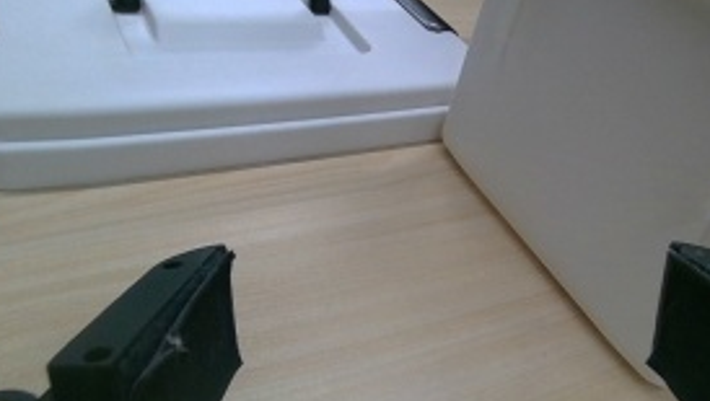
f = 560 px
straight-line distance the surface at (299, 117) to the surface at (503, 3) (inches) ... 4
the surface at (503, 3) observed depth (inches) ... 9
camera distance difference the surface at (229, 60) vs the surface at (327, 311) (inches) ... 2
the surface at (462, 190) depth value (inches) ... 11
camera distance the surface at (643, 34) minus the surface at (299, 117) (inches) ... -3
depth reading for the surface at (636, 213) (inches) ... 8
